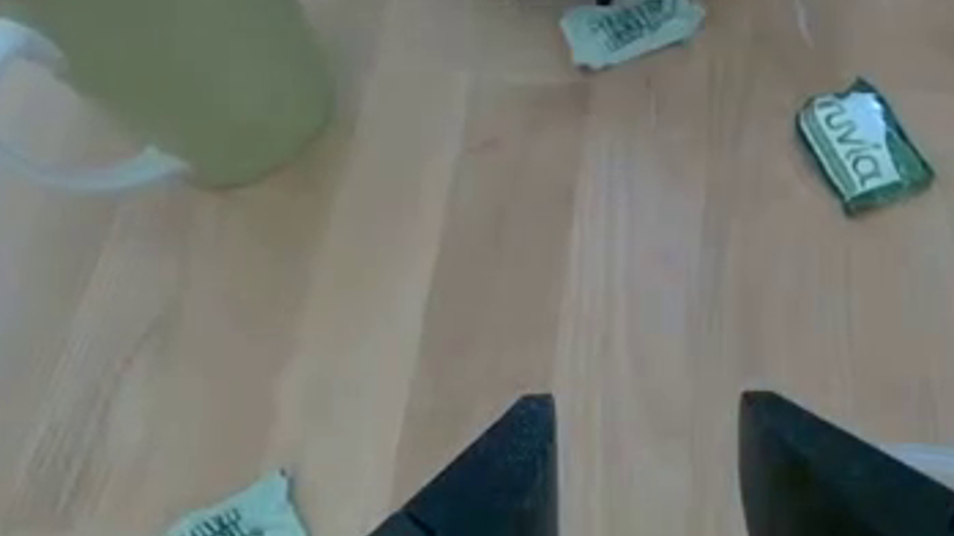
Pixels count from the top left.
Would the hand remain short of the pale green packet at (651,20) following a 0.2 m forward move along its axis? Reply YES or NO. YES
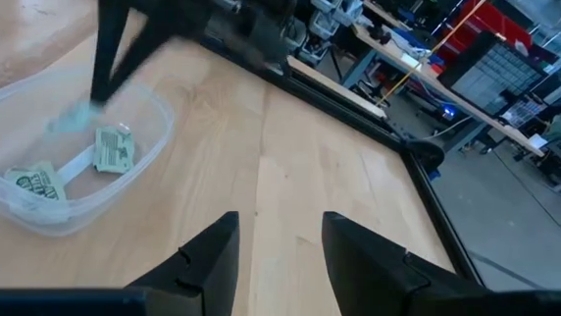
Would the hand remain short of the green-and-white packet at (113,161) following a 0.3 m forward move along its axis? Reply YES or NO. NO
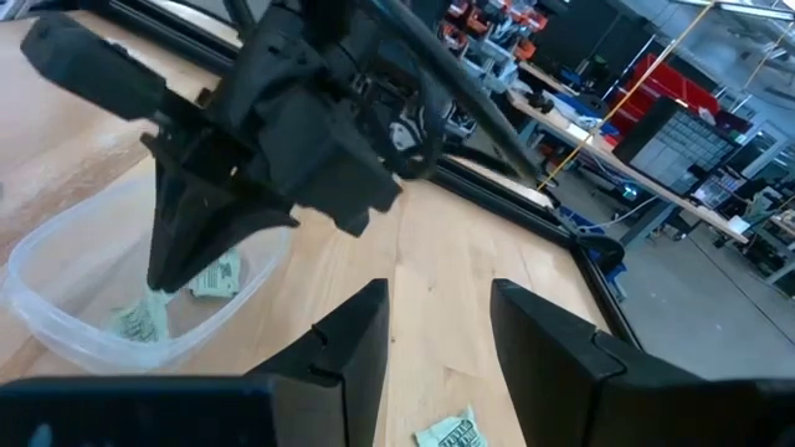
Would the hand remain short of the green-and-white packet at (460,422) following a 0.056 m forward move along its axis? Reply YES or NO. YES
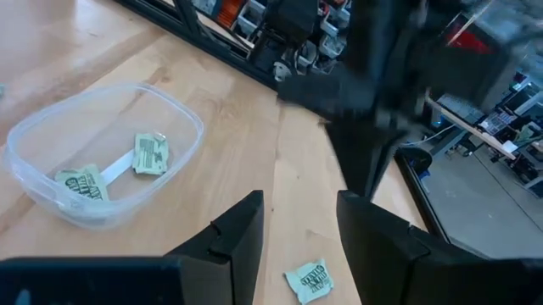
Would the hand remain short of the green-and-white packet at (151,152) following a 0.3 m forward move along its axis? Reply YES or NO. NO
